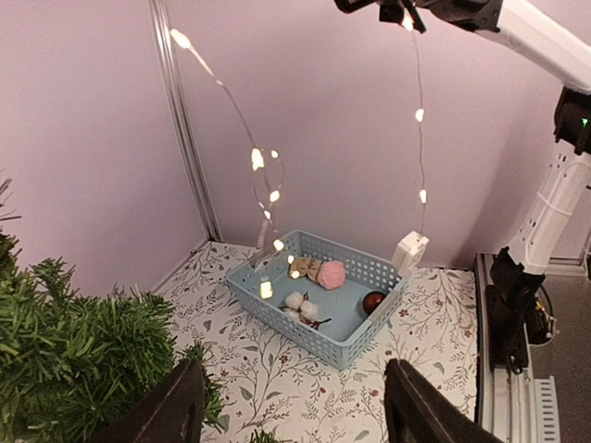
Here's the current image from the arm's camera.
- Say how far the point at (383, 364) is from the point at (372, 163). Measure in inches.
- Just about 16.0 inches.
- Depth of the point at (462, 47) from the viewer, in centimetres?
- 46.7 centimetres or so.
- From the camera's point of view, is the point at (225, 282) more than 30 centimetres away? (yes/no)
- yes
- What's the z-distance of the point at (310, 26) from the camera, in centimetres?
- That's 55.7 centimetres.
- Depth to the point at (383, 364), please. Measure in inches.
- Close to 18.1 inches.
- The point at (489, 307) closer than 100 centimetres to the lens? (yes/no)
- yes
